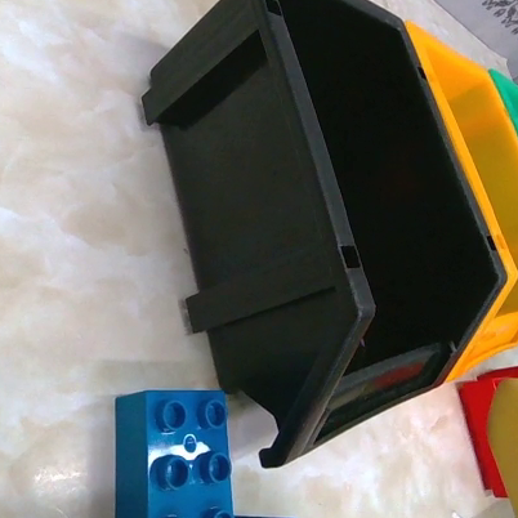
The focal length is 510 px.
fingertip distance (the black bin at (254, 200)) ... 9.5 cm
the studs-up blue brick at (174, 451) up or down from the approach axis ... down
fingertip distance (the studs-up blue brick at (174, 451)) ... 7.2 cm
